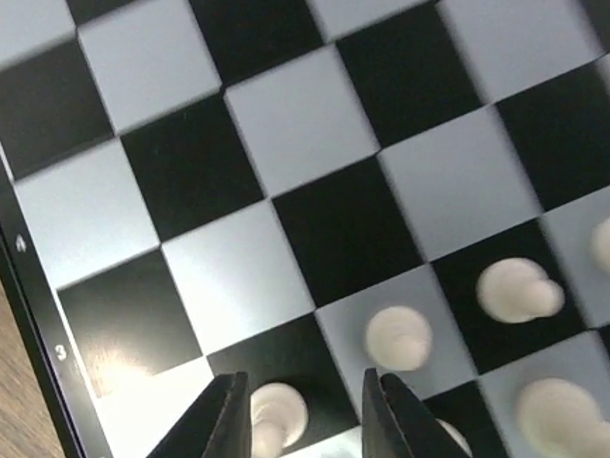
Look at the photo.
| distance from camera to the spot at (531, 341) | 14 centimetres. |
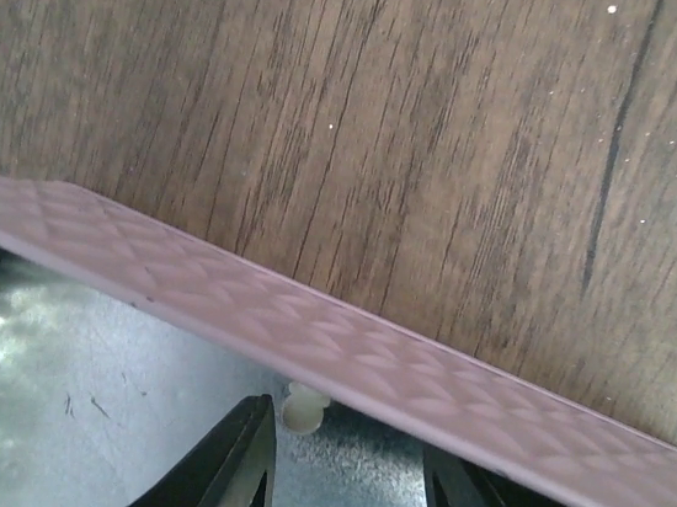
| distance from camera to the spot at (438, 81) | 10 centimetres. |
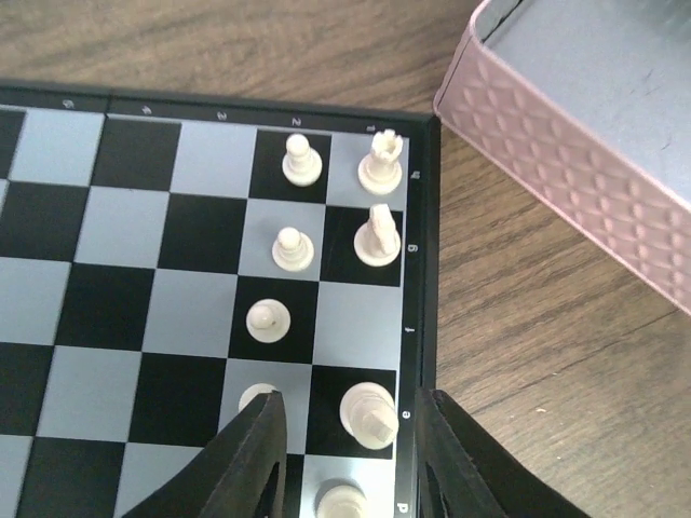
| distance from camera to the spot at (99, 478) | 15 centimetres. |
